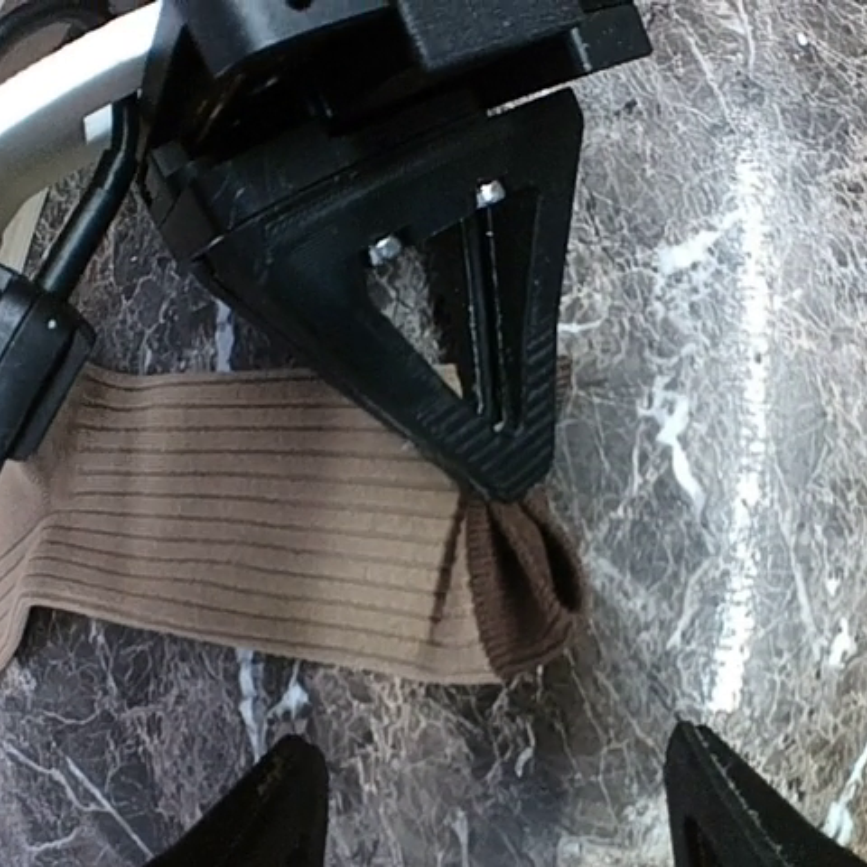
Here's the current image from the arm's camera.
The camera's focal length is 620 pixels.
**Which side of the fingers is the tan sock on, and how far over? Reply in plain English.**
Probably 63 millimetres left.

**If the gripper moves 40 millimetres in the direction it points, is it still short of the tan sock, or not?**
yes

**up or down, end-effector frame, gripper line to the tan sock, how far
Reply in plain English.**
A correction of 11 millimetres up.

